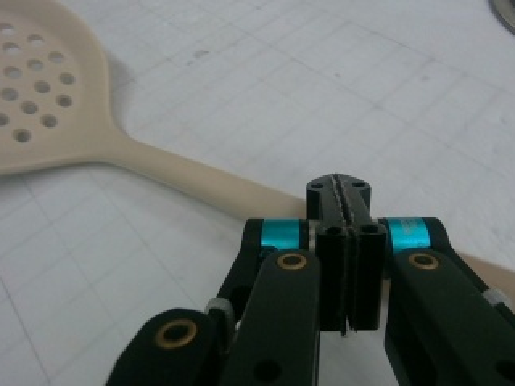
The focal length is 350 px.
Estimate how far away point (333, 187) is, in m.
0.10
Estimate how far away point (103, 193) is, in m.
0.15
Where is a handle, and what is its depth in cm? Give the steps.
Location: (248, 200)
Edges: (198, 198), (210, 166)
Size in the image = sqrt((210 - 198)^2 + (198 - 166)^2) = 34 px
Actual size ≈ 1.5 cm
Distance = focal length * actual size / size in the image = 350 * 1.5 / 34 = 15.4 cm
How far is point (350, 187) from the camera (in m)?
0.09
